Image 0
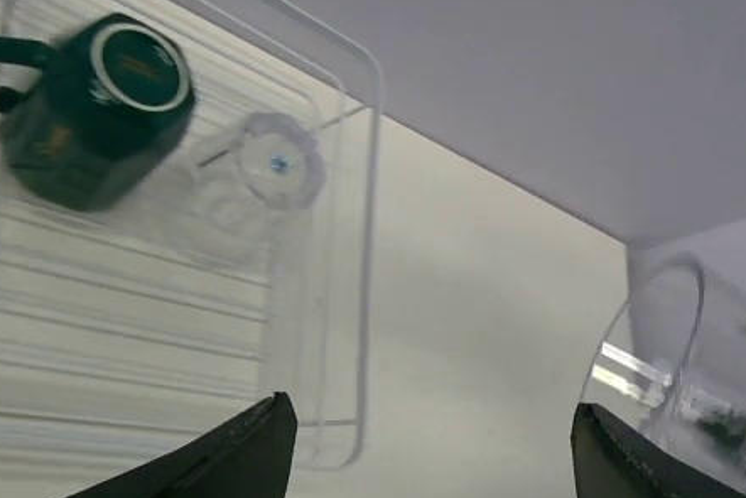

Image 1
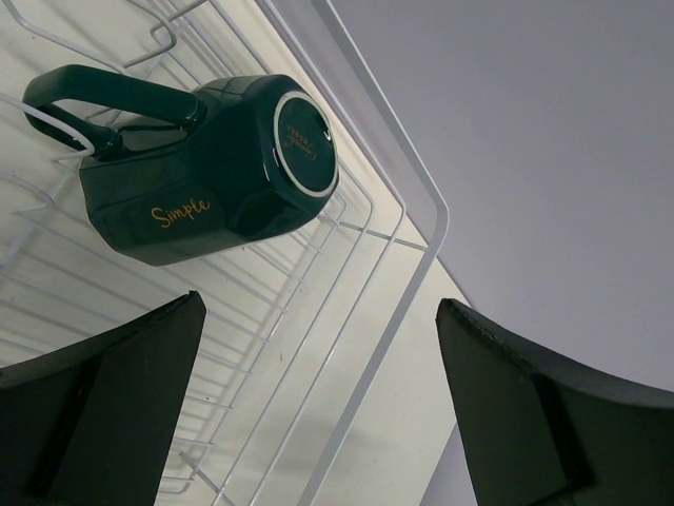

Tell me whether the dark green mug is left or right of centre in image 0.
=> Left
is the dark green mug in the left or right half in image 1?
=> Left
